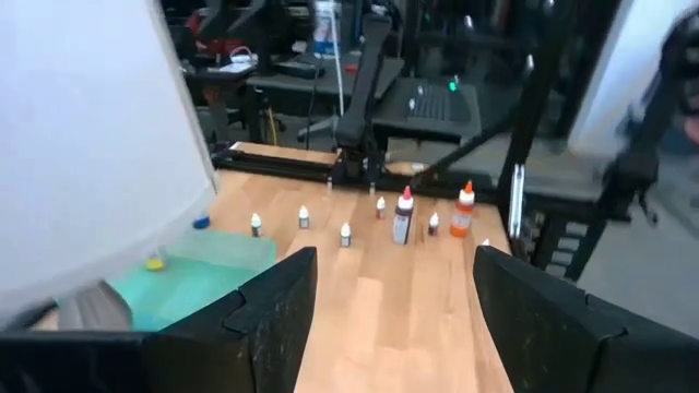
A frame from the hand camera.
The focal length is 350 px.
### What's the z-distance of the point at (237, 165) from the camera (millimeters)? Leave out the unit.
936

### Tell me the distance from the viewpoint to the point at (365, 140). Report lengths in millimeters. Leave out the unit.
826

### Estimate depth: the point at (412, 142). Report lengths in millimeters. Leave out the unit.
1192

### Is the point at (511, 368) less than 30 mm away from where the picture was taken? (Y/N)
N

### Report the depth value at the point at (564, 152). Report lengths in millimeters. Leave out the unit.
3192

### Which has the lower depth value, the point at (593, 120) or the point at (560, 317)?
point at (560, 317)

